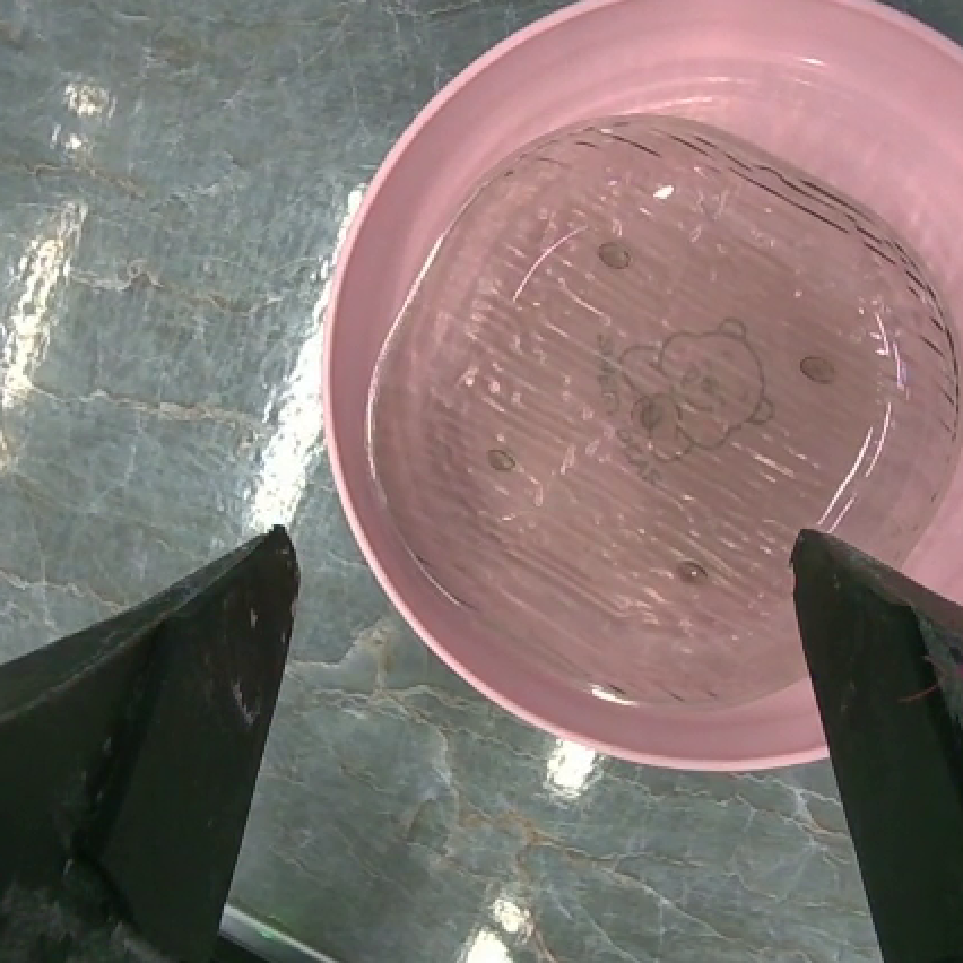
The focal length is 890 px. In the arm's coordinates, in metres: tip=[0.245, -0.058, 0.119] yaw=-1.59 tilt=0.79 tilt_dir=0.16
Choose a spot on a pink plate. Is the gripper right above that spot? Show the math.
Pink plate: pixel (817, 75)
Where the gripper would land: (609, 483)
Gap right in the image ~ 0.053 m
Gap up in the image ~ 0.105 m
Image right, in the arm's axes = (cos(yaw), sin(yaw)) = (cos(-1.59), sin(-1.59)) = (-0.019, -1.000)
Image up, in the arm's axes = (-sin(yaw), cos(yaw)) = (1.000, -0.019)
Move = gap right * image right + gap up * image up = 0.053 * (-0.019, -1.000) + 0.105 * (1.000, -0.019) = (0.104, -0.055) m
Goal = tip + move = (0.245, -0.058) + (0.104, -0.055) = (0.349, -0.113) m
Length of the move = sqrt(0.104**2 + (-0.055)**2) = 0.118 m
Lined up (within 0.02 m)? 0.118 >= 0.02, so no
